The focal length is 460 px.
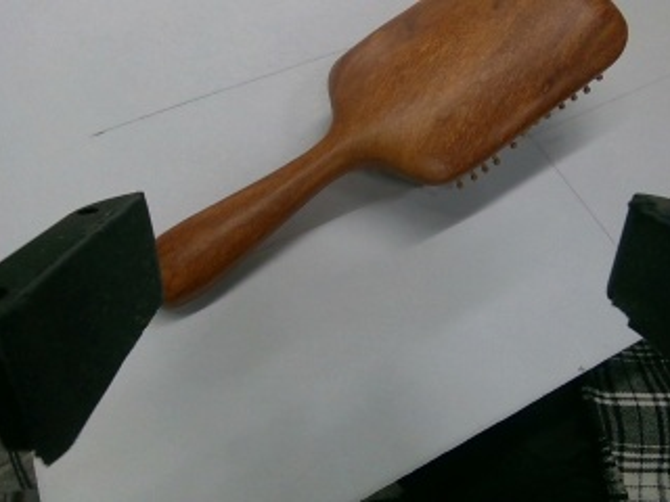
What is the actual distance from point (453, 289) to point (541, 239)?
0.05 metres

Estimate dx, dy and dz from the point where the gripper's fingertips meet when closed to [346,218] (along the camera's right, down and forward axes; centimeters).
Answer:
(-0.4, -1.0, 10.2)

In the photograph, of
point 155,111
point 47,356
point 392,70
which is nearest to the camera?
point 47,356

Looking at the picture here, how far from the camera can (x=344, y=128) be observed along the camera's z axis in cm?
19.0

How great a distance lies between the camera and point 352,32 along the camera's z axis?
25.7cm

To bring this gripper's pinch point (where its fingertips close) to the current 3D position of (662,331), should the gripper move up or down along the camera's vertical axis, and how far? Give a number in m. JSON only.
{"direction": "down", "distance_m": 0.019}

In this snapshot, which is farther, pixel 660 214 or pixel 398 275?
pixel 398 275

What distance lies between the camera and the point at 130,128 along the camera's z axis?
0.23 meters

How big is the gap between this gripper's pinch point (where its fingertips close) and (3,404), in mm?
75

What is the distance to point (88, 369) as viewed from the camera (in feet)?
0.23

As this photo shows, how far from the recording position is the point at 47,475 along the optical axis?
166mm

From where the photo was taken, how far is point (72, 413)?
6.7cm

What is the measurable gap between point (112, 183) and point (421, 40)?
155mm

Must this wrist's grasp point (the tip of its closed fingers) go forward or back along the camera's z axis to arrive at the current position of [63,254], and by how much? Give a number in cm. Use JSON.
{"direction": "back", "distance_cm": 4.1}

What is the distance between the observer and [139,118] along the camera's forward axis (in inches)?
9.12

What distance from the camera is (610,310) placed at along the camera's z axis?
191 mm

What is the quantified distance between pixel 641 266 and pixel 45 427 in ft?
0.32

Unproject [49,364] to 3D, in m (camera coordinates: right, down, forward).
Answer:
(-0.038, 0.015, 0.063)

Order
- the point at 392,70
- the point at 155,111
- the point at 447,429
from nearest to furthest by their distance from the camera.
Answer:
the point at 447,429 → the point at 392,70 → the point at 155,111

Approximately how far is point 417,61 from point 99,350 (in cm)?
16.9

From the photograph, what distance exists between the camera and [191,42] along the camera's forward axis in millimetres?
252

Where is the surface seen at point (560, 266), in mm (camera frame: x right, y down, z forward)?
(102, 7, 200)

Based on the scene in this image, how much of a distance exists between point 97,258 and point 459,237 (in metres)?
0.16

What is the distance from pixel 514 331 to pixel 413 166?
0.266 ft

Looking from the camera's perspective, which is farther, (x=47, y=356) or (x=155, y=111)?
(x=155, y=111)

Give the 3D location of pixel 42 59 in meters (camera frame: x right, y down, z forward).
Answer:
(-0.155, -0.102, 0.247)
